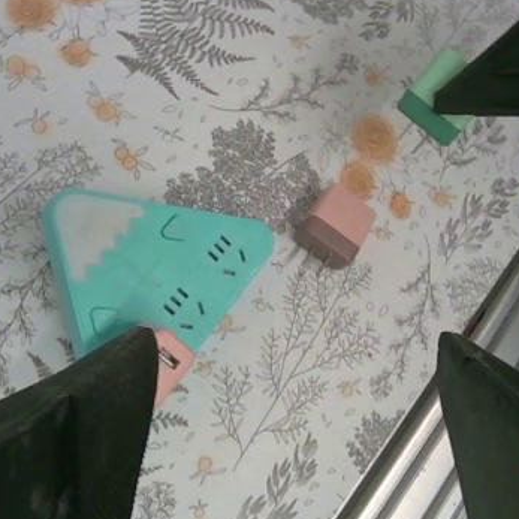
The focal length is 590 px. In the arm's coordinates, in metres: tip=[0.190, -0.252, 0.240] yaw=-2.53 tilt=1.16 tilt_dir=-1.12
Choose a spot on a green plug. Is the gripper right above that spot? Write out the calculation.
Green plug: at (425, 108)
Spot straight below the gripper: (168, 388)
Gap right in the image ≈ 0.130 m
Gap up in the image ≈ 0.164 m
Image right, in the arm's axes = (cos(yaw), sin(yaw)) = (cos(-2.53), sin(-2.53)) = (-0.819, -0.574)
Image up, in the arm's axes = (-sin(yaw), cos(yaw)) = (0.574, -0.819)
Move = gap right · image right + gap up · image up = 0.130 · (-0.819, -0.574) + 0.164 · (0.574, -0.819) = (-0.012, -0.209) m
New position = tip + move = (0.190, -0.252) + (-0.012, -0.209) = (0.178, -0.461) m
Length of the move = √((-0.012)² + (-0.209)²) = 0.209 m
Lined up (within 0.02 m)? 0.209 ≥ 0.02, so no
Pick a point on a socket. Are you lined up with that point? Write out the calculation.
Socket: at (163, 259)
Spot straight below the gripper: (168, 388)
Gap right in the image ≈ -0.012 m
Gap up in the image ≈ 0.071 m
Image right, in the arm's axes = (cos(yaw), sin(yaw)) = (cos(-2.53), sin(-2.53)) = (-0.819, -0.574)
Image up, in the arm's axes = (-sin(yaw), cos(yaw)) = (0.574, -0.819)
Move = gap right · image right + gap up · image up = -0.012 · (-0.819, -0.574) + 0.071 · (0.574, -0.819) = (0.051, -0.051) m
New position = tip + move = (0.190, -0.252) + (0.051, -0.051) = (0.241, -0.303) m
Length of the move = √(0.051² + (-0.051)²) = 0.072 m
Lined up (within 0.02 m)? 0.072 ≥ 0.02, so no
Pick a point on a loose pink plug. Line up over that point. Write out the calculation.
Loose pink plug: at (337, 225)
Spot straight below the gripper: (168, 388)
Gap right in the image ≈ 0.101 m
Gap up in the image ≈ 0.110 m
Image right, in the arm's axes = (cos(yaw), sin(yaw)) = (cos(-2.53), sin(-2.53)) = (-0.819, -0.574)
Image up, in the arm's axes = (-sin(yaw), cos(yaw)) = (0.574, -0.819)
Move = gap right · image right + gap up · image up = 0.101 · (-0.819, -0.574) + 0.110 · (0.574, -0.819) = (-0.020, -0.148) m
New position = tip + move = (0.190, -0.252) + (-0.020, -0.148) = (0.170, -0.400) m
Length of the move = √((-0.020)² + (-0.148)²) = 0.149 m
Lined up before moving (within 0.02 m)? 0.149 ≥ 0.02, so no
